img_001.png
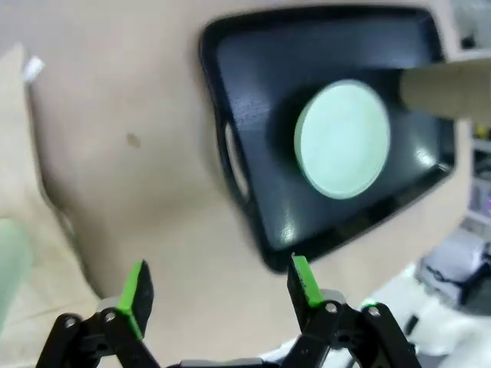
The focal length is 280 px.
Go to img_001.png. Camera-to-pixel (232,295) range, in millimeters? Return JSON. {"answer_mm": 337}
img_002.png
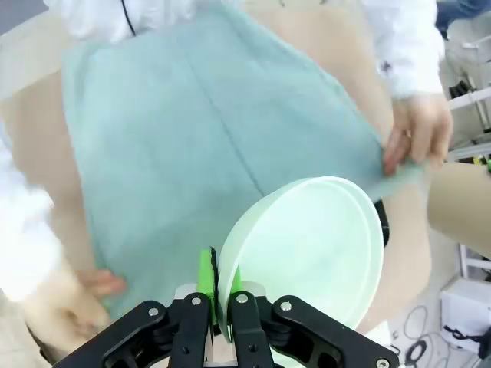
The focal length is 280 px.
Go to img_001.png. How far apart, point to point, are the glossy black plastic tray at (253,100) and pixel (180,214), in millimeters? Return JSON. {"answer_mm": 145}
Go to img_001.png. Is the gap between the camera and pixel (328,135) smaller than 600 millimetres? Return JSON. {"answer": true}
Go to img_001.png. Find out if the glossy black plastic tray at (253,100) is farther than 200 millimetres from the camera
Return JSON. {"answer": true}
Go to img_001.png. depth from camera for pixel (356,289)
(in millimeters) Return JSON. {"answer_mm": 411}
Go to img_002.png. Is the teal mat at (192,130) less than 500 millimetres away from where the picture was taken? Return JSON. {"answer": true}
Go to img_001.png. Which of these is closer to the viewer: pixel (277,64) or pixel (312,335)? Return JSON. {"answer": "pixel (312,335)"}
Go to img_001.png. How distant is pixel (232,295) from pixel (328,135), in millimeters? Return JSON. {"answer_mm": 224}
